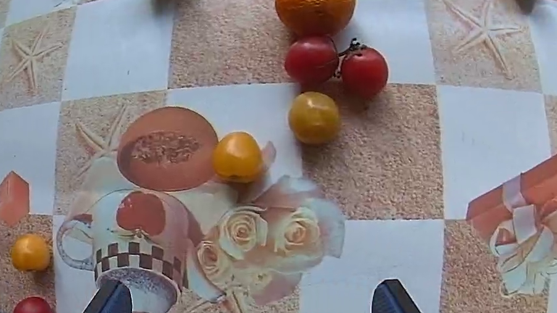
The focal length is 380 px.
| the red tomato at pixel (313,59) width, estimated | 2.3 centimeters. |
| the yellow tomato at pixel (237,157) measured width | 2.1 centimeters. |
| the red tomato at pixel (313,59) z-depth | 15.3 centimeters. |
